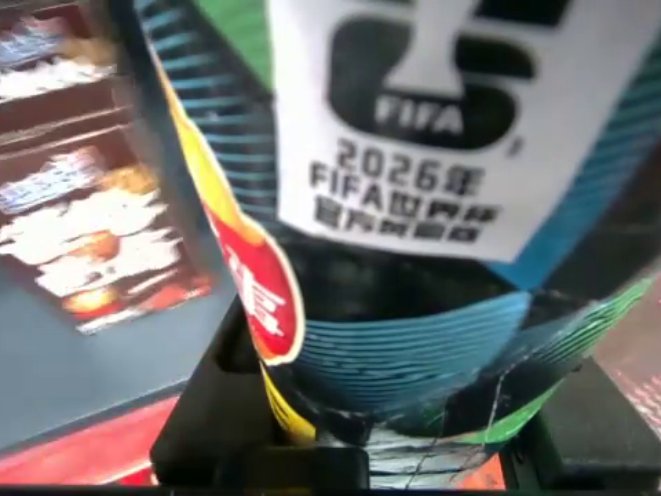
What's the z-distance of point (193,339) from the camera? 33.2 centimeters.
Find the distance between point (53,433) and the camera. 30.5 centimeters.
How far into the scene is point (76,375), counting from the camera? 32.4 centimeters.
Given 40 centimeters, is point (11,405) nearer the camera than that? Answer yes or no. Yes.
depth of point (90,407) 31.2 centimeters.
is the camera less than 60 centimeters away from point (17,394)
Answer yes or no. Yes.
